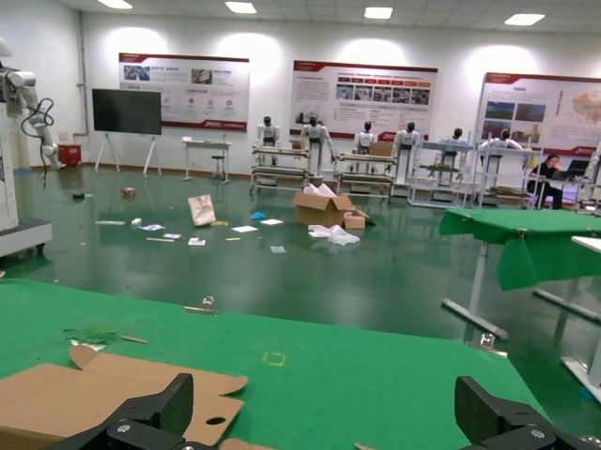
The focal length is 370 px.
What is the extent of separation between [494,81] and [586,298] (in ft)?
15.29

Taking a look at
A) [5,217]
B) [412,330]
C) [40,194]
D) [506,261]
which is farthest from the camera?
[40,194]

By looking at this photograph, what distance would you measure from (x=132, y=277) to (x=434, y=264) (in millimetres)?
2660

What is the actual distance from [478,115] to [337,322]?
5594mm

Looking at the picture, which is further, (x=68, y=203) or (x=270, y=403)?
(x=68, y=203)

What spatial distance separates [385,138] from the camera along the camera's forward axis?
22.462 ft

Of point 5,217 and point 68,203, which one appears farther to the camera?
point 68,203

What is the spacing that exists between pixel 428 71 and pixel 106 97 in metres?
5.99

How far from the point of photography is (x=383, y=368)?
2.126ft

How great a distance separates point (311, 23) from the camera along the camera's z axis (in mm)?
6574

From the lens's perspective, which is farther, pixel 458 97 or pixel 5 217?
pixel 458 97

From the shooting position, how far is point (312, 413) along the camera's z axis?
21.02 inches

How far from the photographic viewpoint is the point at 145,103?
696.4cm

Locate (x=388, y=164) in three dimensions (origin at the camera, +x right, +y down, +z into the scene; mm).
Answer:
(1478, -1086, 6344)

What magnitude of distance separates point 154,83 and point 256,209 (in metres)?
3.84

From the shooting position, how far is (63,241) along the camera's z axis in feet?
11.43

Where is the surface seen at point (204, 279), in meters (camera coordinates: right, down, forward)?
(-0.775, 0.415, 2.905)

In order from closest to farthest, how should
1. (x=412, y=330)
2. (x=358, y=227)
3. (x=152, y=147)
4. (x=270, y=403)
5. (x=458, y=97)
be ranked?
(x=270, y=403)
(x=412, y=330)
(x=358, y=227)
(x=458, y=97)
(x=152, y=147)

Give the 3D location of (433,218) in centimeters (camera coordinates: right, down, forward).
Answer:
(184.8, -12.0, 519.2)

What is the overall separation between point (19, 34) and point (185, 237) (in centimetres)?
534.7

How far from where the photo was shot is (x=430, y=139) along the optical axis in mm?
6777

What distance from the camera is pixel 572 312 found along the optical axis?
2582mm

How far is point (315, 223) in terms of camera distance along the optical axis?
447.4cm
